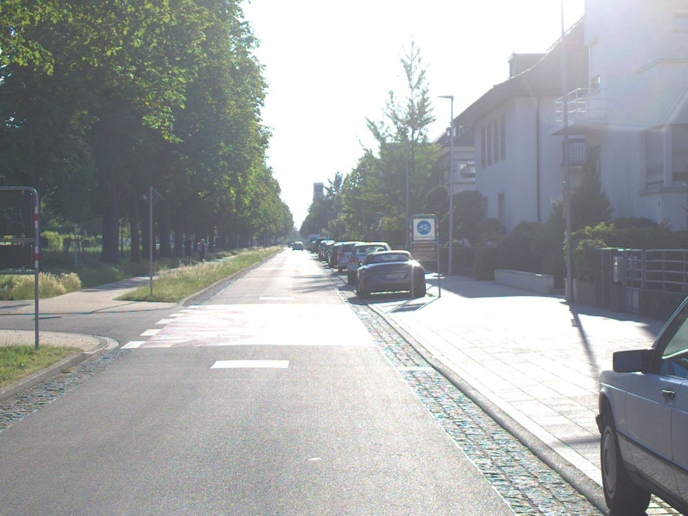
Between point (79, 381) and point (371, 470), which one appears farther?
point (79, 381)

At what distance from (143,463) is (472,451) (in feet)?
8.20

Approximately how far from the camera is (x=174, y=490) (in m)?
9.27

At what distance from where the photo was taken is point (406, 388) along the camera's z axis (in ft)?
53.1

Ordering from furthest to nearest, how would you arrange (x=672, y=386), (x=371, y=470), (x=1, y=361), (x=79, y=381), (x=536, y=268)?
(x=536, y=268)
(x=1, y=361)
(x=79, y=381)
(x=371, y=470)
(x=672, y=386)

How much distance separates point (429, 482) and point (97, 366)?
1055 centimetres

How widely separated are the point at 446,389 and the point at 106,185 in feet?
181

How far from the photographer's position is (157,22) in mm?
19491

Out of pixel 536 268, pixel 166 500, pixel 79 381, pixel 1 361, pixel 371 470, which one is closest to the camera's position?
pixel 166 500

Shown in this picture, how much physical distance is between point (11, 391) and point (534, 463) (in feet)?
22.2

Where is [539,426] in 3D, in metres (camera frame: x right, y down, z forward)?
(1.65, 1.41, 12.60)

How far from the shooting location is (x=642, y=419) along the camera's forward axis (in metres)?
7.72

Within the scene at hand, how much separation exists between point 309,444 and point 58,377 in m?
7.18

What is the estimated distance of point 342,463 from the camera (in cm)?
1049

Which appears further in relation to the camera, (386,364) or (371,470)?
(386,364)

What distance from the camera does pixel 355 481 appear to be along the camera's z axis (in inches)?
379

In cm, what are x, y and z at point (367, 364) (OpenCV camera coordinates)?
(30, 135, 1904)

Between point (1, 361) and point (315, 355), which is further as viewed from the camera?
point (315, 355)

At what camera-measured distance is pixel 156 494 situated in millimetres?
9019

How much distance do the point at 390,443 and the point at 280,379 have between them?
5222 mm

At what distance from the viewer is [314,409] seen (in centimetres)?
1385

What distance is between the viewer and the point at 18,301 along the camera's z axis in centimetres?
3529

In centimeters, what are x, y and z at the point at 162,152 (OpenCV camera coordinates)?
(-892, -515, 7320)
